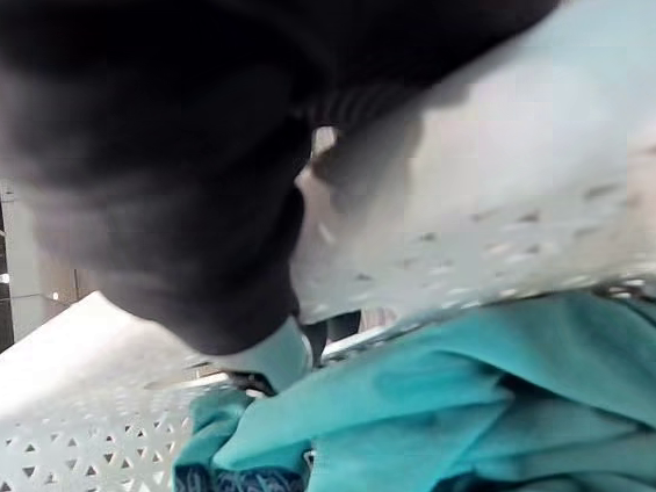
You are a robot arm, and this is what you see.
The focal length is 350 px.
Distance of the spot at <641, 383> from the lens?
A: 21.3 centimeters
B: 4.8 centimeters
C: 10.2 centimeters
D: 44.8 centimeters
C

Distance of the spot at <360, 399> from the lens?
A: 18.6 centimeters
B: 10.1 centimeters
B

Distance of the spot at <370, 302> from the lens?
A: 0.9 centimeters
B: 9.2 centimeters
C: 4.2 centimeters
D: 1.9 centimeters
B

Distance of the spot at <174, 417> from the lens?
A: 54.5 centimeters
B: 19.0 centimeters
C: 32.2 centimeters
B

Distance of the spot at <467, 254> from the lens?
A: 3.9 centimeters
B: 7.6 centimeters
B

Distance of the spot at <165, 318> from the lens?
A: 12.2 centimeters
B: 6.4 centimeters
B

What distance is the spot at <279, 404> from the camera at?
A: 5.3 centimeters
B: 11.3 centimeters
B

